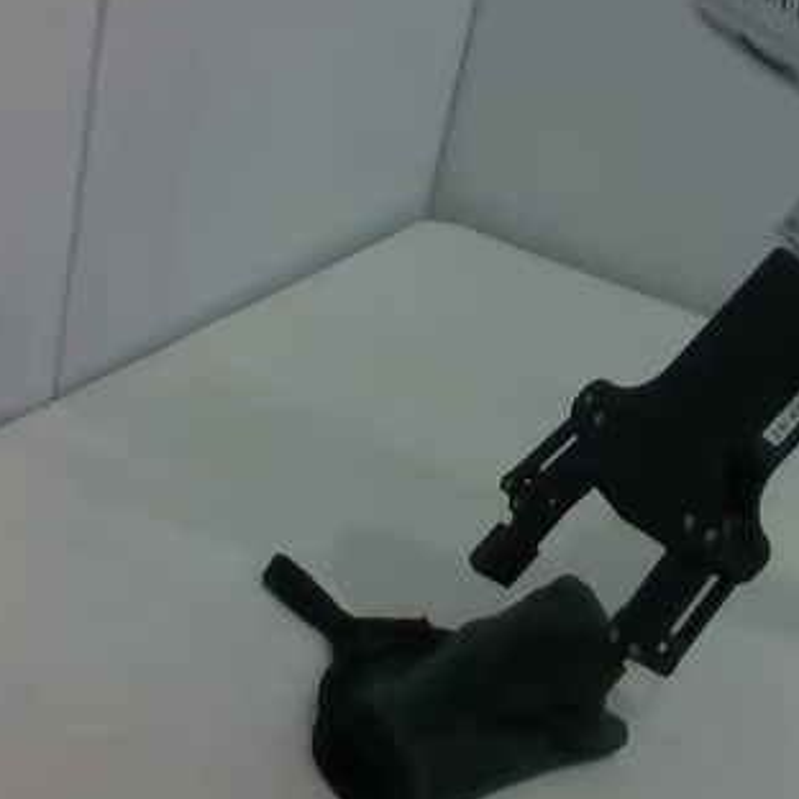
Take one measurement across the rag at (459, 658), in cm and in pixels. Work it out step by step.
Real size ~ 10.3 cm
Edges: (315, 699), (609, 617)
Size in pixels = sqrt((609 - 315)**2 + (699 - 617)**2) = 305 px
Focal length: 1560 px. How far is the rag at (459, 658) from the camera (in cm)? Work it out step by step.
Distance from the camera = focal length * real size / size in pixels = 1560 * 10.3 / 305 = 52.7 cm
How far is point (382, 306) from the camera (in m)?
0.83
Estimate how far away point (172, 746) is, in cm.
48.3
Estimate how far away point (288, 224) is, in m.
0.80
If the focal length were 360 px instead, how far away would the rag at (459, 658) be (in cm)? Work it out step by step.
Distance from the camera = focal length * real size / size in pixels = 360 * 10.3 / 305 = 12.2 cm
